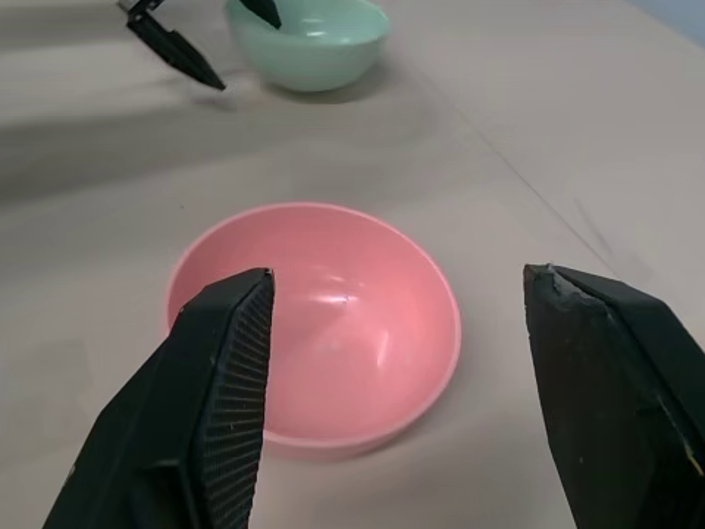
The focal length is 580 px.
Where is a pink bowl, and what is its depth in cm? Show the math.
Location: (317, 318)
Edge pixels: (233, 217), (413, 421)
Apparent size = √((413 - 233)² + (421 - 217)²) = 272 px
Actual size ≈ 13.1 cm
Depth = focal length · actual size / apparent size = 580 · 13.1 / 272 = 27.9 cm
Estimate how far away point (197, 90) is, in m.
0.447
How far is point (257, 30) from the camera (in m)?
0.427
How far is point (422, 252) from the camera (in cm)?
29.6
